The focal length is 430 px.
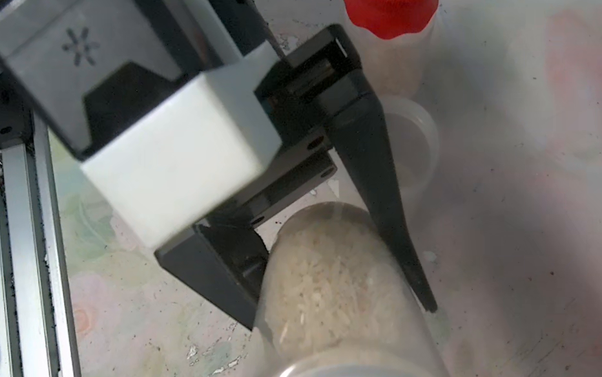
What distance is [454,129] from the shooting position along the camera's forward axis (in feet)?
1.381

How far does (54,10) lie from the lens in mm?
85

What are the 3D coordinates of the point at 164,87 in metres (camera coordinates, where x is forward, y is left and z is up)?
(0.086, 0.024, 0.017)

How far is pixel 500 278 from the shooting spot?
360mm

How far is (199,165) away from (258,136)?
1.4 centimetres

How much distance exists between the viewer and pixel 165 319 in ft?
1.227

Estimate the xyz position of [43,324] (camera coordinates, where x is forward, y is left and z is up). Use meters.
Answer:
(0.383, 0.216, -0.110)

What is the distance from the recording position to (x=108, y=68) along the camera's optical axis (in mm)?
86

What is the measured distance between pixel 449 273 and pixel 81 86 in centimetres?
34.0

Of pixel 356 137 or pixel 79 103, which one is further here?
pixel 356 137

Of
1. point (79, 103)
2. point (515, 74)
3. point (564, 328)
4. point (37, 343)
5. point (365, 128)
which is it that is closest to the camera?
point (79, 103)

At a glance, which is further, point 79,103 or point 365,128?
point 365,128

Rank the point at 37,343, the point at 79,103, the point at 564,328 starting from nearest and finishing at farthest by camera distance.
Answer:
the point at 79,103 → the point at 564,328 → the point at 37,343

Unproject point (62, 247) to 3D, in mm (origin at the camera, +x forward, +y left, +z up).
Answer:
(412, 211, -53)

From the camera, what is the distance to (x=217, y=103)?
0.283ft

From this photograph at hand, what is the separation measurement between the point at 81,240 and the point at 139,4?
0.372 metres

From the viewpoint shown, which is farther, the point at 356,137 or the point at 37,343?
the point at 37,343

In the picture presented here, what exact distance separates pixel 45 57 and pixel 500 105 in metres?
0.424

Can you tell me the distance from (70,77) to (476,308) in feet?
1.142

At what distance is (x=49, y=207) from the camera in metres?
0.424

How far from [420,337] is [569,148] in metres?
0.388

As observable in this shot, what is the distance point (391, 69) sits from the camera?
369mm

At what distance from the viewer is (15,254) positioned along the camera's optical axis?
412 mm
